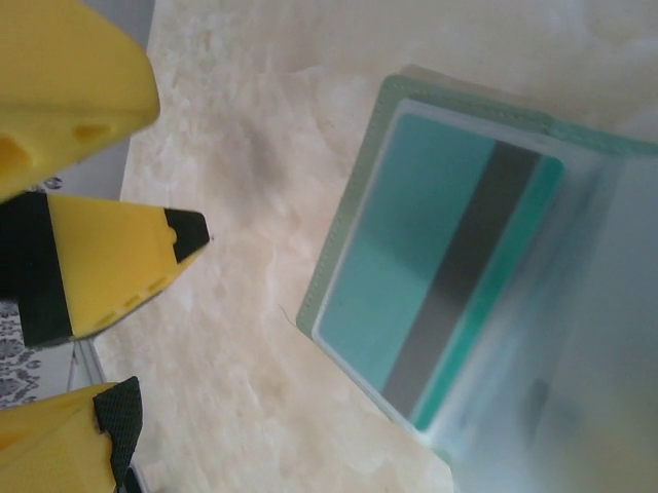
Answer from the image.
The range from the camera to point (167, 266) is 16.0 cm.
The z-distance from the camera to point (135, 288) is 15.6 cm.
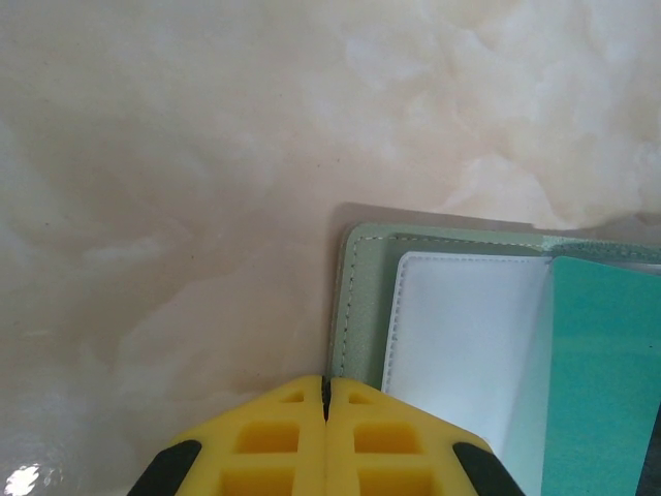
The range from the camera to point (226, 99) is 8.1 cm.
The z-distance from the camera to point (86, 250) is 7.7 cm.
